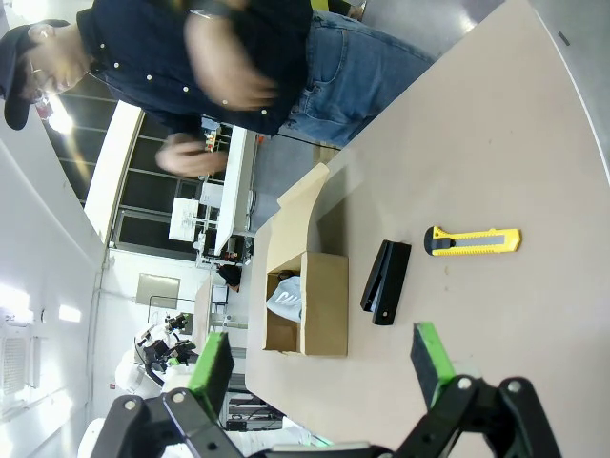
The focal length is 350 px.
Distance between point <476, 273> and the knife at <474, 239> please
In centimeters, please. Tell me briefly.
Point <476, 273> and the knife at <474, 239> are 3.8 centimetres apart.
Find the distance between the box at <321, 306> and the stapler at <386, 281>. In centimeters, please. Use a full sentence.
Taking depth into account, the box at <321, 306> and the stapler at <386, 281> are 15.9 centimetres apart.
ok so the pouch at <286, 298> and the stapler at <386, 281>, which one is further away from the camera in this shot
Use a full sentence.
Measured from the camera, the farther of the pouch at <286, 298> and the stapler at <386, 281> is the pouch.
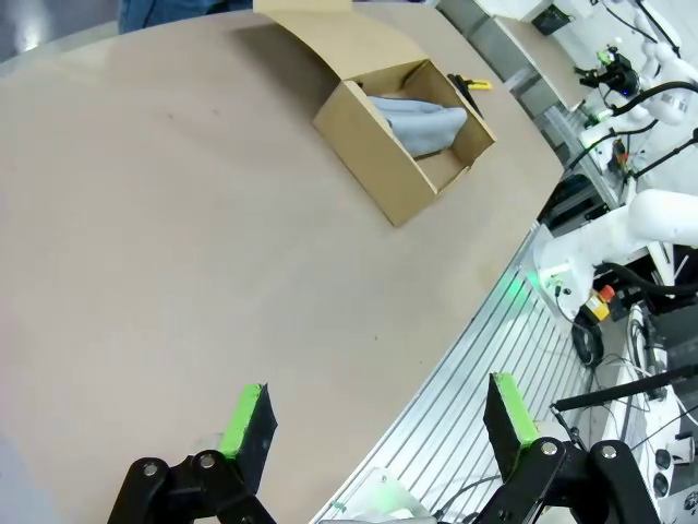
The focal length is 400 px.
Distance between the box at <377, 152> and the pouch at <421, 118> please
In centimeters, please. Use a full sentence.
The box at <377, 152> and the pouch at <421, 118> are 9.5 centimetres apart.
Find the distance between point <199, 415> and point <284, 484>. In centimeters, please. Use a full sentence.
Taking depth into account, point <199, 415> and point <284, 484> are 10.3 centimetres apart.
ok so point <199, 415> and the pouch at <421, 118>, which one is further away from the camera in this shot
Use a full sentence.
Measured from the camera, the farther of point <199, 415> and the pouch at <421, 118> is the pouch at <421, 118>.
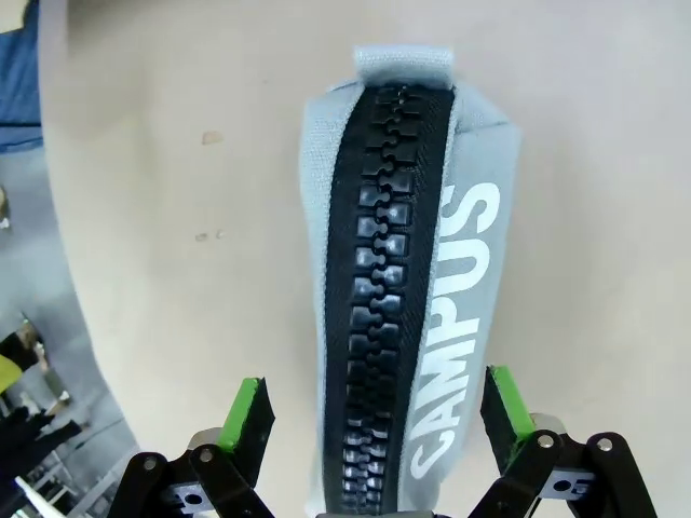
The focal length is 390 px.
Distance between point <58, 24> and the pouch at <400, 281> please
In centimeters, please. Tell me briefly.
Point <58, 24> and the pouch at <400, 281> are 33.3 centimetres apart.
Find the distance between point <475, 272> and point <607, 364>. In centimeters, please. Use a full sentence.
Taking depth into account, point <475, 272> and point <607, 364> are 10.7 centimetres apart.
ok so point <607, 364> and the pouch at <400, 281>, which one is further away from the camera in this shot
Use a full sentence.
Measured from the camera, the farther of point <607, 364> and the pouch at <400, 281> is point <607, 364>.
